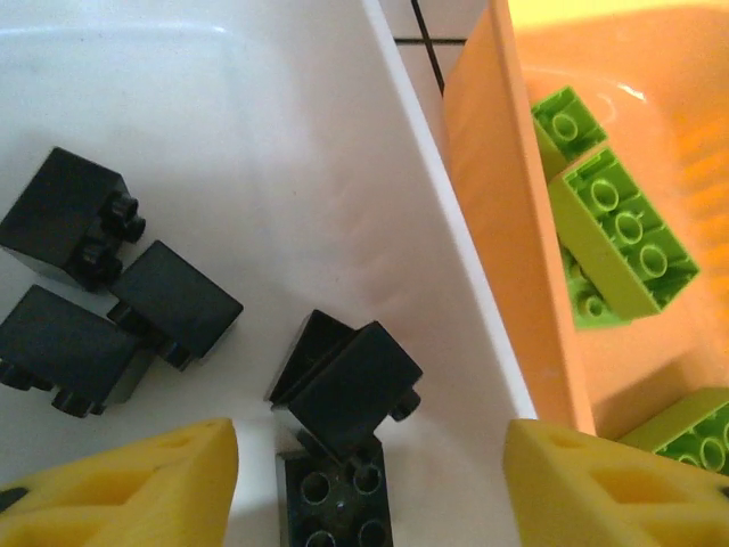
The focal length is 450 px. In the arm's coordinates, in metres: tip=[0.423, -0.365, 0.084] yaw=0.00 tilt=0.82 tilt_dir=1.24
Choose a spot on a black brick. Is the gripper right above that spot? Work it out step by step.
Black brick: at (346, 385)
Spot straight below the gripper: (349, 437)
Offset right in the picture ~ -0.001 m
Offset up in the picture ~ 0.012 m
Picture right, in the arm's axes = (cos(yaw), sin(yaw)) = (cos(0.00), sin(0.00)) = (1.000, 0.000)
Picture up, in the arm's axes = (-sin(yaw), cos(yaw)) = (0.000, 1.000)
Move = offset right * picture right + offset up * picture up = -0.001 * (1.000, 0.000) + 0.012 * (0.000, 1.000) = (-0.001, 0.012) m
Goal = tip + move = (0.423, -0.365) + (-0.001, 0.012) = (0.422, -0.353) m
Length of the move = sqrt((-0.001)**2 + 0.012**2) = 0.012 m
Lined up (within 0.02 m)? 0.012 < 0.02, so yes
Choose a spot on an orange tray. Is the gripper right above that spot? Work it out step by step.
Orange tray: at (501, 205)
Spot straight below the gripper: (349, 437)
Offset right in the picture ~ 0.054 m
Offset up in the picture ~ 0.072 m
Picture right, in the arm's axes = (cos(yaw), sin(yaw)) = (cos(0.00), sin(0.00)) = (1.000, 0.000)
Picture up, in the arm's axes = (-sin(yaw), cos(yaw)) = (0.000, 1.000)
Move = offset right * picture right + offset up * picture up = 0.054 * (1.000, 0.000) + 0.072 * (0.000, 1.000) = (0.054, 0.072) m
Goal = tip + move = (0.423, -0.365) + (0.054, 0.072) = (0.477, -0.293) m
Length of the move = sqrt(0.054**2 + 0.072**2) = 0.090 m
Lined up (within 0.02 m)? 0.090 >= 0.02, so no
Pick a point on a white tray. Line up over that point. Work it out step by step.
White tray: at (285, 124)
Spot straight below the gripper: (349, 437)
Offset right in the picture ~ -0.013 m
Offset up in the picture ~ 0.118 m
Picture right, in the arm's axes = (cos(yaw), sin(yaw)) = (cos(0.00), sin(0.00)) = (1.000, 0.000)
Picture up, in the arm's axes = (-sin(yaw), cos(yaw)) = (0.000, 1.000)
Move = offset right * picture right + offset up * picture up = -0.013 * (1.000, 0.000) + 0.118 * (0.000, 1.000) = (-0.013, 0.118) m
Goal = tip + move = (0.423, -0.365) + (-0.013, 0.118) = (0.410, -0.247) m
Length of the move = sqrt((-0.013)**2 + 0.118**2) = 0.119 m
Lined up to begin with (within 0.02 m)? 0.119 >= 0.02, so no
